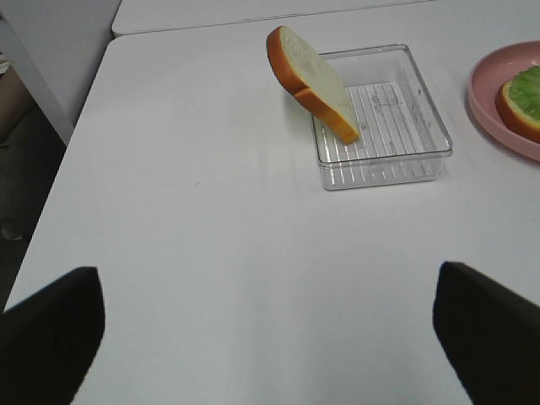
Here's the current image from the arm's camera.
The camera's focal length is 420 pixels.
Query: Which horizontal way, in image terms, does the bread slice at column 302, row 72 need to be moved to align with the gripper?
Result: left
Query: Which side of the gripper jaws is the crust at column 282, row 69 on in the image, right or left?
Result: right
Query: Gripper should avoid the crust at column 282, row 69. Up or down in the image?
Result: down
